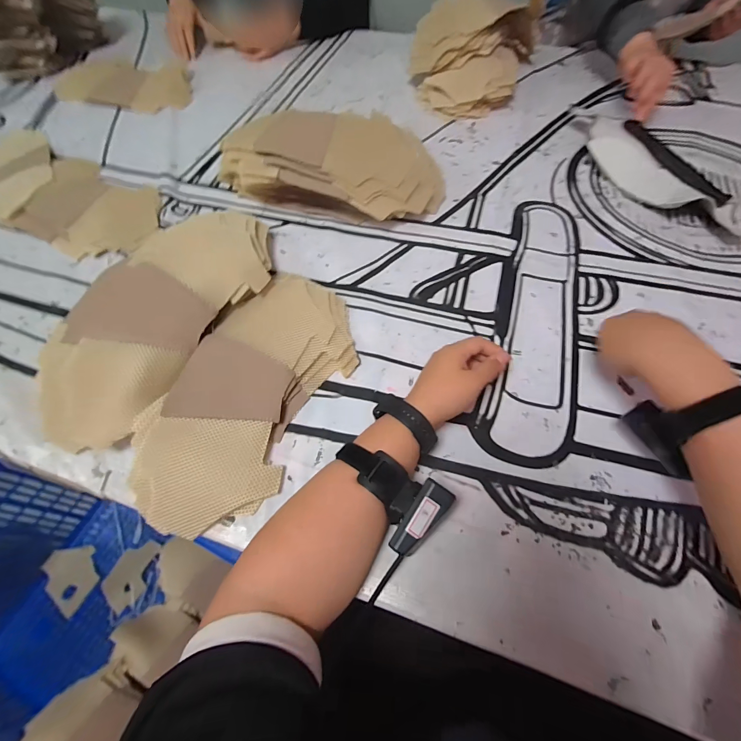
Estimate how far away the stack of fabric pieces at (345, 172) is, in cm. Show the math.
Edges: (220, 160), (441, 172)
Real size ≈ 33.9 cm
Apparent size = √((441 − 220)² + (172 − 160)²) = 221 px
Focal length ≈ 360 px
Depth = focal length × real size ÷ apparent size = 360 × 33.9 ÷ 221 = 55.2 cm
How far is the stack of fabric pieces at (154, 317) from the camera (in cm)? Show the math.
Edges: (252, 217), (49, 440)
Real size ≈ 37.8 cm
Apparent size = √((252 − 49)² + (440 − 217)²) = 302 px
Depth = focal length × real size ÷ apparent size = 360 × 37.8 ÷ 302 = 45.1 cm
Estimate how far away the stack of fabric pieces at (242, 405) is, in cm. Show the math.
Edges: (338, 296), (149, 524)
Real size ≈ 34.0 cm
Apparent size = √((338 − 149)² + (524 − 296)²) = 296 px
Depth = focal length × real size ÷ apparent size = 360 × 34.0 ÷ 296 = 41.4 cm
